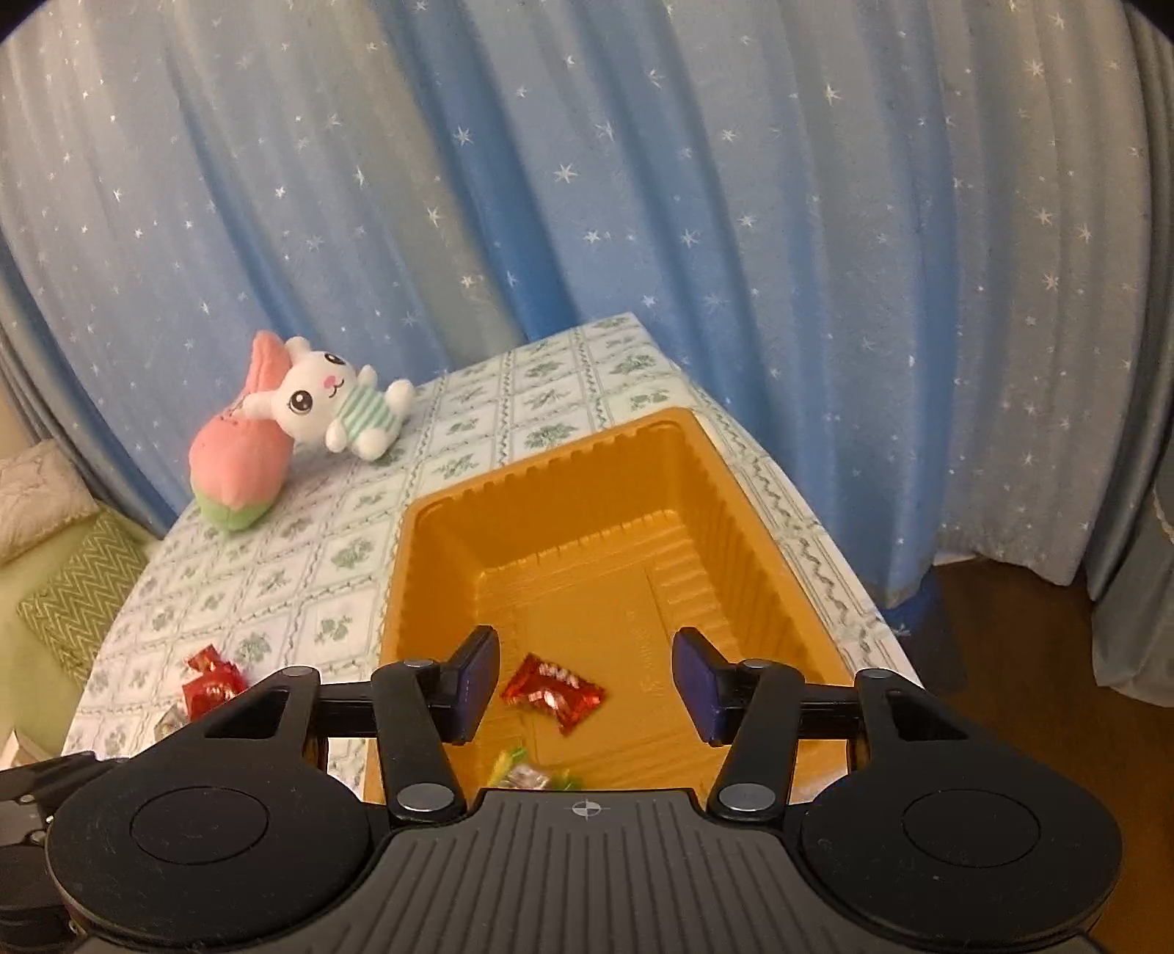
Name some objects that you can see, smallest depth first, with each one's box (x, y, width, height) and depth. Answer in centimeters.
red candy wrapper: [501, 654, 104, 81], 28.9 cm
red candy wrapper: [183, 645, 65, 76], 36.0 cm
yellow plastic bin: [380, 409, 471, 392], 38.0 cm
pink plush toy: [189, 331, 105, 200], 52.6 cm
white bunny plush toy: [242, 337, 173, 125], 56.0 cm

